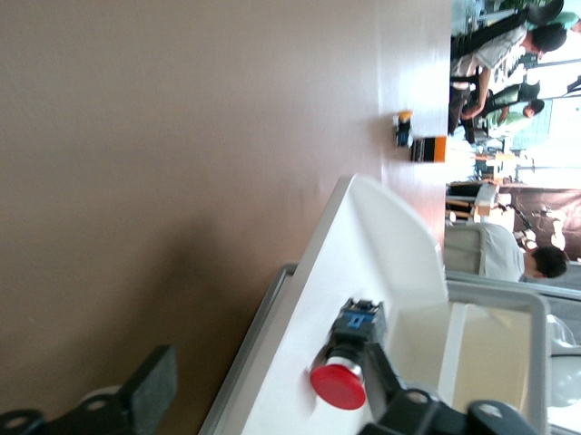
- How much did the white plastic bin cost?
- Can't tell from the photo.
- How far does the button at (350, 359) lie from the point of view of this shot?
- ~23.9 cm
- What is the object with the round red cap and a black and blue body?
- A push button switch.
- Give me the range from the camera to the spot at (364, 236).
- ~30.1 cm
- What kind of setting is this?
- It is an indoor workspace with a brown tabletop and people in the background.
